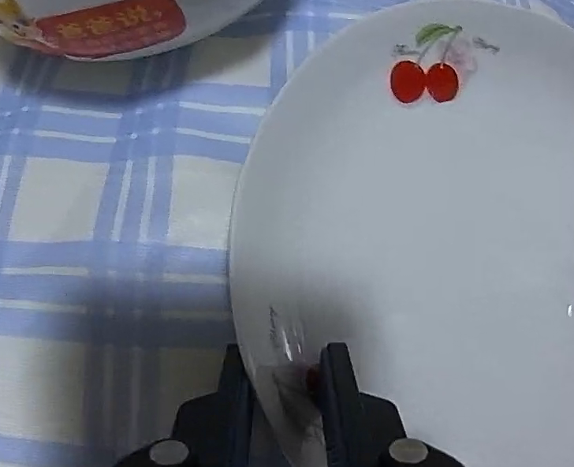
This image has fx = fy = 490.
**How far apart are pixel (x=414, y=119) and pixel (x=559, y=166) in real space, point to point?**
That's roughly 6.2 cm.

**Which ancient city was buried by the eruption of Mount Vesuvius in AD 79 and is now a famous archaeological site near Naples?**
Pompeii

**What's the straight distance from pixel (x=485, y=199) over to the cherry plate at pixel (x=467, y=226)?**
Around 1.2 cm.

**Is pixel (x=426, y=450) nearer to the camera than the cherry plate at pixel (x=467, y=226), or the other way round?**
The closer one is pixel (x=426, y=450).

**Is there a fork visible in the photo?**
No, there is no fork.

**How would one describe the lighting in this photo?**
The lighting is rather dim and soft, with gentle shadows.

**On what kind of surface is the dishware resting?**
A blue and white checked cloth

